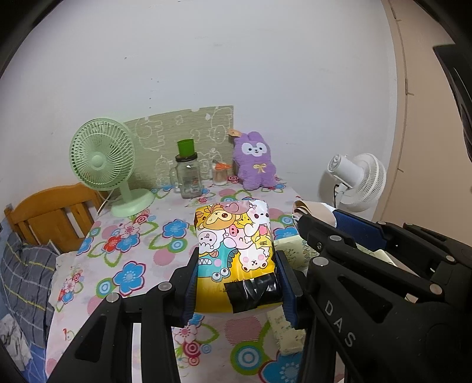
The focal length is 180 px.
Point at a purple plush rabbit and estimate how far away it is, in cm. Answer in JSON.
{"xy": [256, 161], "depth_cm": 60.0}
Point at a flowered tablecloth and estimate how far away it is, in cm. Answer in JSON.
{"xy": [133, 236], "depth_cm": 43.2}
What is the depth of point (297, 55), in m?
0.522
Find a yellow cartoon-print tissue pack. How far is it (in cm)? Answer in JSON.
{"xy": [234, 247], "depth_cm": 10.4}
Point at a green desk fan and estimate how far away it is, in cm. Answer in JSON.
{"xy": [103, 159], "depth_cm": 36.8}
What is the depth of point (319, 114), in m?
0.682
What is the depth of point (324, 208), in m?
0.139
